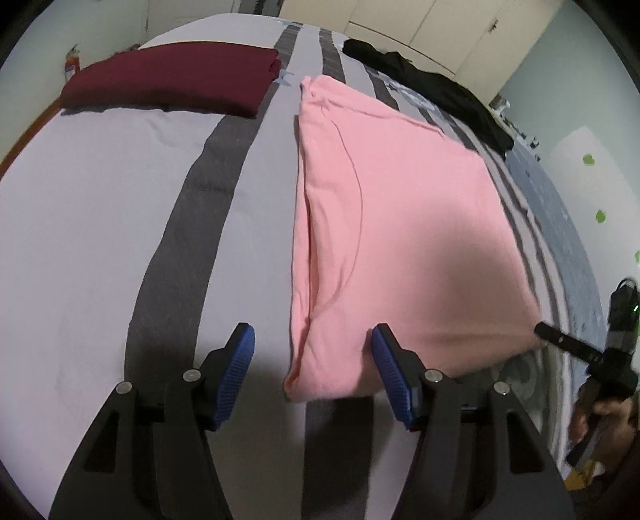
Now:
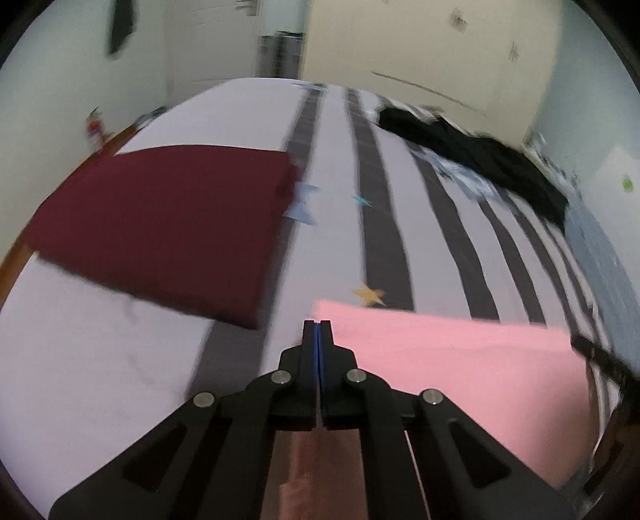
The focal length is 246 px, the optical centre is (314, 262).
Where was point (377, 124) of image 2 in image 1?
[343, 52]
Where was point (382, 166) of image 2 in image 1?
[342, 72]
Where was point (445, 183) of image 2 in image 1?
[391, 91]
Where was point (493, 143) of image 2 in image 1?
[443, 78]
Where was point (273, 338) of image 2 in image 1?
[265, 123]
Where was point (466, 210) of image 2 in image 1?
[406, 108]
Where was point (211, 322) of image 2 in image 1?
[223, 115]
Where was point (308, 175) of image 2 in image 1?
[287, 68]
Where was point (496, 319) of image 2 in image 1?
hidden
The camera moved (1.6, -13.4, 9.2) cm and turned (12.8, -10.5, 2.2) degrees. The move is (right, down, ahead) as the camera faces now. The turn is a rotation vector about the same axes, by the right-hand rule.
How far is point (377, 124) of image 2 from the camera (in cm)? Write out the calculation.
Match in image 1: (343, 52)
Lens distortion: too large to triangulate
Depth by eye ≈ 41.8 cm
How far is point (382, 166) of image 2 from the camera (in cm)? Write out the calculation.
Match in image 1: (342, 72)
Lens distortion: too large to triangulate
Depth by eye ≈ 31.8 cm
